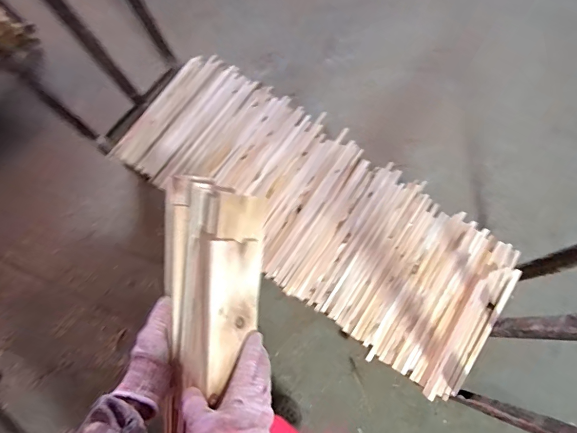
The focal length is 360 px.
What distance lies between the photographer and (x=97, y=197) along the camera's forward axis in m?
1.562

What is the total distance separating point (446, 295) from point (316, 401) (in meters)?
0.563

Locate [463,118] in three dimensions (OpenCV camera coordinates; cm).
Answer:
(74.4, -41.5, 148.0)

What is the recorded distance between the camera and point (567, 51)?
1.337m

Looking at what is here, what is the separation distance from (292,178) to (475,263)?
628 mm

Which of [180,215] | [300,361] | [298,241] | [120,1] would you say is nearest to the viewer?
[180,215]

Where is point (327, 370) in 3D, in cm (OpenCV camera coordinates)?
(13.6, 52.9, 123.9)

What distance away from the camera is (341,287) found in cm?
108.0

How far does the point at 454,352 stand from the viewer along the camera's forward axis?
0.929 meters

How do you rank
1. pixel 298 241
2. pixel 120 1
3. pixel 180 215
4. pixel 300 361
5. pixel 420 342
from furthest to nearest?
1. pixel 120 1
2. pixel 300 361
3. pixel 298 241
4. pixel 420 342
5. pixel 180 215

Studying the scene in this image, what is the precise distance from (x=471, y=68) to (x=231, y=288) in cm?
149.6

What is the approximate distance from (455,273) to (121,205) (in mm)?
1278

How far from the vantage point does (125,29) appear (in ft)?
4.746

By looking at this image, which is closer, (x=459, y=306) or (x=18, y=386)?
(x=459, y=306)

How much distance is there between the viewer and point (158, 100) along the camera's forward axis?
1333 millimetres

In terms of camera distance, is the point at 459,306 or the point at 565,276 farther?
the point at 565,276

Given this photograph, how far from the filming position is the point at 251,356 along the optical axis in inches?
19.00

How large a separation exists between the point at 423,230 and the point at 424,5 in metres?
1.065

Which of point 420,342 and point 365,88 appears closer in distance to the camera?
point 420,342

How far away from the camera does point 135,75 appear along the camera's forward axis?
1.581m

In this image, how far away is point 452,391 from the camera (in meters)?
0.900

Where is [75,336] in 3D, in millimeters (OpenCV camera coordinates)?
(-774, 439, 1401)

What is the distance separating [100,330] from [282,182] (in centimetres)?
88.9
